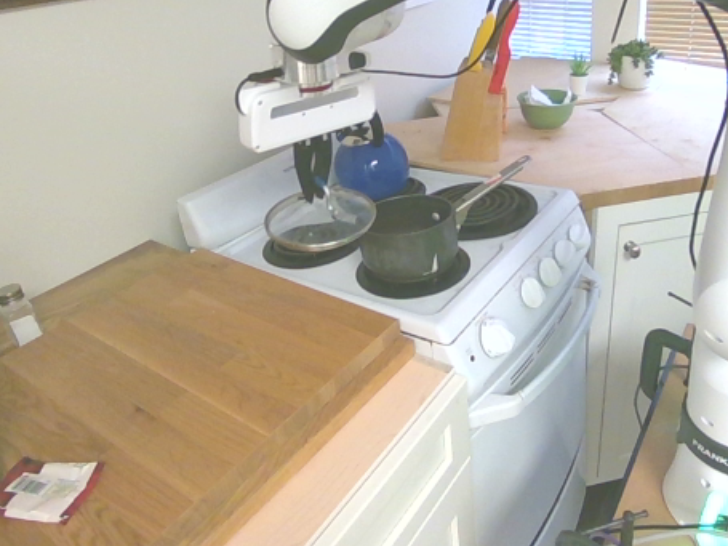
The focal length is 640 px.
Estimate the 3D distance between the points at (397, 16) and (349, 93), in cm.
15.9
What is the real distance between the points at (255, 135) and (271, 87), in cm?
6.3
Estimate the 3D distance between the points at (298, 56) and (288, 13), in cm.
5.0
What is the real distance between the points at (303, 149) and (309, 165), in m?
0.027
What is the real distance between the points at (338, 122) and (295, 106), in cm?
7.4
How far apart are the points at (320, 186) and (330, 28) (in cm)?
29.9
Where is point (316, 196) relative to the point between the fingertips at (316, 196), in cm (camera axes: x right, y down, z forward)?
0.2, 0.0, -1.4
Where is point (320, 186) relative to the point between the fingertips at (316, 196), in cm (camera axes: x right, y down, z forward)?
0.9, -1.4, -1.2
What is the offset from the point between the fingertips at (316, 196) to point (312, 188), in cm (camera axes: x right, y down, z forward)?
-0.1, -1.1, -2.2
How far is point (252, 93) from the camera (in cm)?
79.1
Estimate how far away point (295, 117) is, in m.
0.833
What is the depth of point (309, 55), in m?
0.684
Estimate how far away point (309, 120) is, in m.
0.850
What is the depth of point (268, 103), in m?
0.800
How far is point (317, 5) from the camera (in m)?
0.650
